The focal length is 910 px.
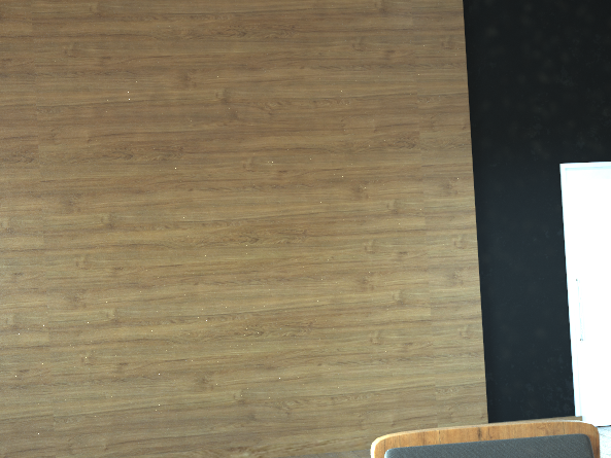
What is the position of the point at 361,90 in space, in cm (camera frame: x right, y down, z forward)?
(43, -109, 720)

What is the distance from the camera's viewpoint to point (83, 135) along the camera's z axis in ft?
22.2

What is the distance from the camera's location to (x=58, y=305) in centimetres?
667

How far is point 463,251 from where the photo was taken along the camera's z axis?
23.9 ft

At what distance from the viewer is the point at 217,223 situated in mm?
6929

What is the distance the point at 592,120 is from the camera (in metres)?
7.67

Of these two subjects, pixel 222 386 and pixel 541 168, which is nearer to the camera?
pixel 222 386

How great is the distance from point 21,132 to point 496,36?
3843mm

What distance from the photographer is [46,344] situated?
6636 mm

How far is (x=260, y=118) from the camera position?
7039mm

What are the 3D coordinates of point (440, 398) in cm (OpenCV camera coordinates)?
(106, 134, 719)

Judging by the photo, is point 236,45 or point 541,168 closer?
point 236,45

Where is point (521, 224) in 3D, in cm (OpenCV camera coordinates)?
(175, -3, 750)

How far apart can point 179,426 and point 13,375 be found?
1281 mm

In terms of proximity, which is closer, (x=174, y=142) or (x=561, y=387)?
(x=174, y=142)

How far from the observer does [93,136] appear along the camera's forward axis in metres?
6.79

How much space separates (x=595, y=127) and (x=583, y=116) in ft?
0.42

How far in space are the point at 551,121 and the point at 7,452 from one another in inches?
197

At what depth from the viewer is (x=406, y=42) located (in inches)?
287

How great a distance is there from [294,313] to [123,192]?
1.59 meters

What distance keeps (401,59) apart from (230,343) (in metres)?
2.60
